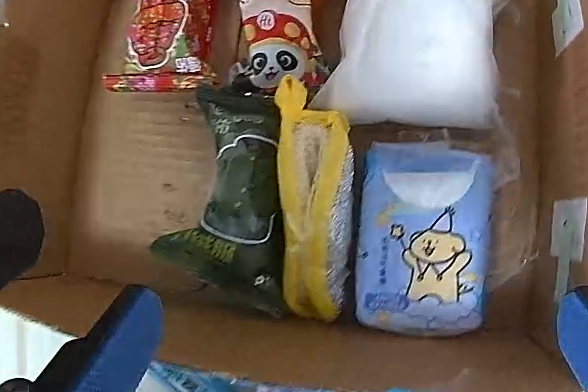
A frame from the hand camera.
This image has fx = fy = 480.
### Is the blue tissue pack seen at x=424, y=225 sitting left or right of the green packet in the photo?
Options: left | right
right

### I'm curious, is the blue tissue pack narrower than 4 cm?
Options: Yes | No
No

